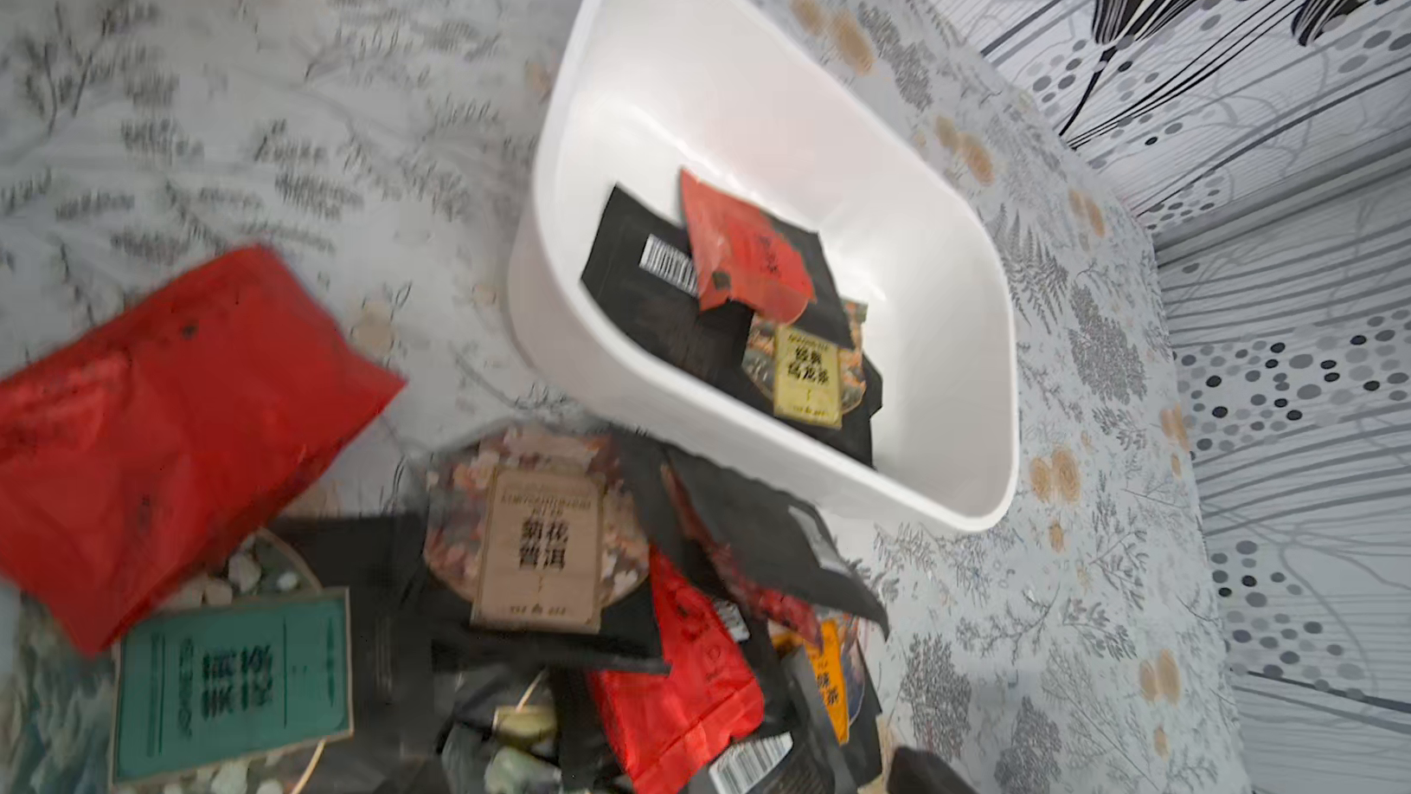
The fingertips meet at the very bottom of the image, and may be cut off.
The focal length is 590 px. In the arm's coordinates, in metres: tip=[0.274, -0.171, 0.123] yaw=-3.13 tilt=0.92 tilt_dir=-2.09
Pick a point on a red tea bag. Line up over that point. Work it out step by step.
Red tea bag: pixel (123, 437)
Where the gripper would land: (467, 710)
Offset right in the picture ≈ -0.090 m
Offset up in the picture ≈ 0.063 m
Picture right, in the arm's axes = (cos(yaw), sin(yaw)) = (cos(-3.13), sin(-3.13)) = (-1.000, -0.012)
Picture up, in the arm's axes = (-sin(yaw), cos(yaw)) = (0.012, -1.000)
Move = offset right × picture right + offset up × picture up = -0.090 × (-1.000, -0.012) + 0.063 × (0.012, -1.000) = (0.091, -0.062) m
New position = tip + move = (0.274, -0.171) + (0.091, -0.062) = (0.365, -0.233) m
Length of the move = √(0.091² + (-0.062)²) = 0.110 m
Lined up to begin with (within 0.02 m)? 0.110 ≥ 0.02, so no
